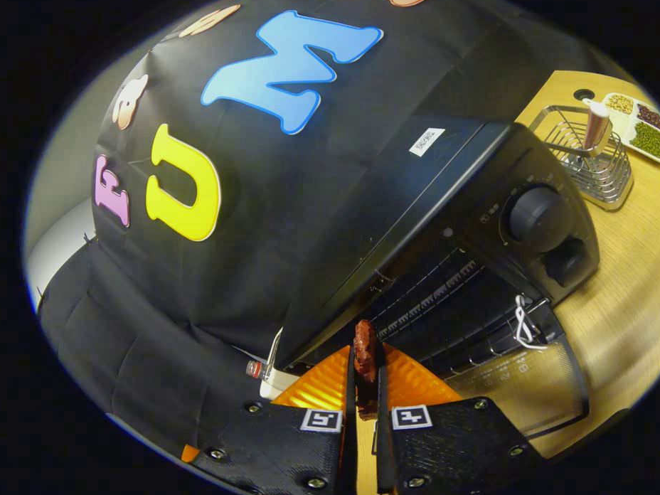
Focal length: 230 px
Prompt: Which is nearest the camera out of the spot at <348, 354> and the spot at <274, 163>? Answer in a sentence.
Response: That would be the spot at <348, 354>.

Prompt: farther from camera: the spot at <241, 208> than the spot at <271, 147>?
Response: Yep

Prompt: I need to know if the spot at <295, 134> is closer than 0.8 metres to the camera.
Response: Yep

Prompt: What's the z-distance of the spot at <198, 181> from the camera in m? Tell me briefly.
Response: 0.468 metres, roughly.

